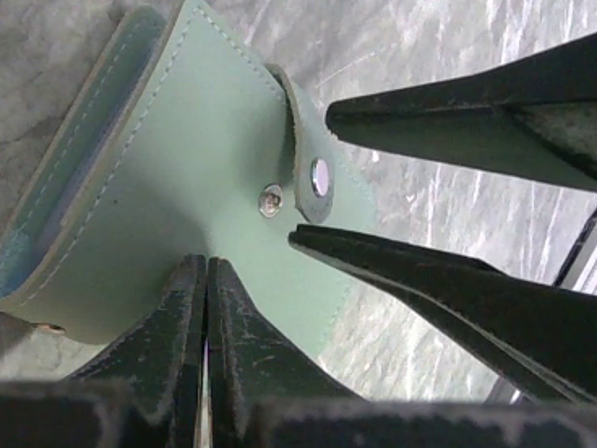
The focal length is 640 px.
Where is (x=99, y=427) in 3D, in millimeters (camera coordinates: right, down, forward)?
(-11, 11, 33)

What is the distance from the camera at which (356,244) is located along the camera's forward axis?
0.139 meters

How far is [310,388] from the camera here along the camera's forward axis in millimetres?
76

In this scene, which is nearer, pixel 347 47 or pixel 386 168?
pixel 347 47

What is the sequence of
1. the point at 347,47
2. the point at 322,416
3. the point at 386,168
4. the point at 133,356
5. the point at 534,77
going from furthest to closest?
the point at 386,168 > the point at 347,47 > the point at 534,77 > the point at 133,356 > the point at 322,416

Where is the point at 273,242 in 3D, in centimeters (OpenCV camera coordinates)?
(-0.7, 0.5, 17.1)

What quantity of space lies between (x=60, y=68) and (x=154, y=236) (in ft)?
0.136

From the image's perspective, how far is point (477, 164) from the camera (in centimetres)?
16.3

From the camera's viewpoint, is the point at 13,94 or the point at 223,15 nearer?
the point at 13,94

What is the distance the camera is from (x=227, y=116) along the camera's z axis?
0.147 m

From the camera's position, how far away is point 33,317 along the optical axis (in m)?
0.126

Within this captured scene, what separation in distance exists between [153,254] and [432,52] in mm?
163

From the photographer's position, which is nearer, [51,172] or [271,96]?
[51,172]

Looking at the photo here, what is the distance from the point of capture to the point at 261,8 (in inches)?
6.88

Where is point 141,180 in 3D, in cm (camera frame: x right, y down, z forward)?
(-3.3, -0.9, 13.0)

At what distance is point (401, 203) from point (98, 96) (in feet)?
0.506

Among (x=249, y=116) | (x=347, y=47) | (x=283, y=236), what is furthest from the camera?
(x=347, y=47)

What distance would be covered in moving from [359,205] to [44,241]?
10.1 centimetres

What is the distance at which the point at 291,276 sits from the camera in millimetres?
180

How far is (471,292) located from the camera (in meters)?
0.117

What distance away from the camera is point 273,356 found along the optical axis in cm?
8.5

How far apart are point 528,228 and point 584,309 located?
0.979ft
